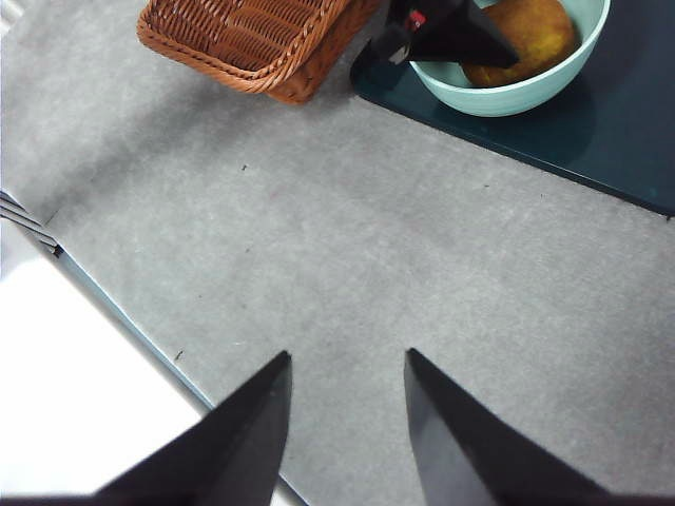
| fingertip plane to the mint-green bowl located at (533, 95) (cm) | 18.6 |
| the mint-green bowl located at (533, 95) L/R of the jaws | right |
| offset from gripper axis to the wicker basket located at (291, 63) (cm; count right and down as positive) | [-3.8, -7.4] |
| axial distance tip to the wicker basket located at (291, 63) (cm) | 25.2 |
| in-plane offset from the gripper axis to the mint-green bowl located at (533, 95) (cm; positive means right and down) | [10.8, -5.6] |
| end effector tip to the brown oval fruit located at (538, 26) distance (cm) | 25.8 |
